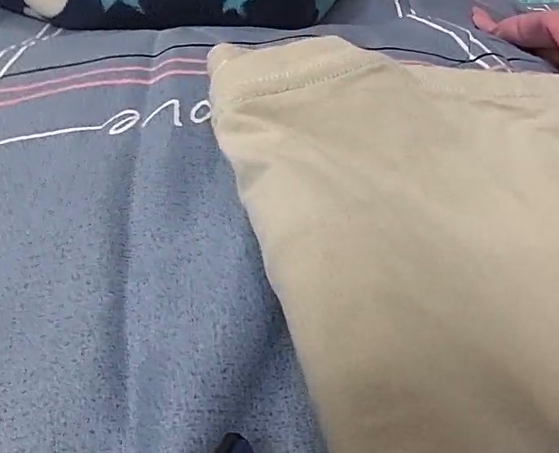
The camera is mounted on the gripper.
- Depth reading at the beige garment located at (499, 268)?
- The beige garment located at (499, 268) sits about 150 mm away.
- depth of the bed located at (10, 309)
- 146 mm or so.
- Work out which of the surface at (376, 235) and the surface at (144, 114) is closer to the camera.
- It looks like the surface at (376, 235) is nearer.
